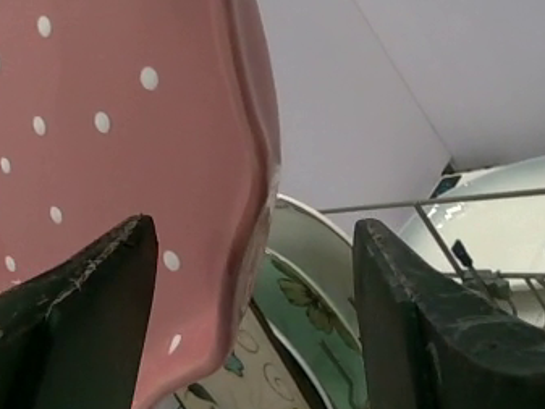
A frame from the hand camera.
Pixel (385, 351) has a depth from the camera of 10.1 centimetres.
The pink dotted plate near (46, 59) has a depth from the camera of 19.2 centimetres.
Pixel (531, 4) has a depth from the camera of 68.0 centimetres.
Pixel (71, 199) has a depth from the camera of 20.4 centimetres.
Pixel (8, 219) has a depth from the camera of 23.1 centimetres.
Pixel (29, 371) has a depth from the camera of 7.6 centimetres.
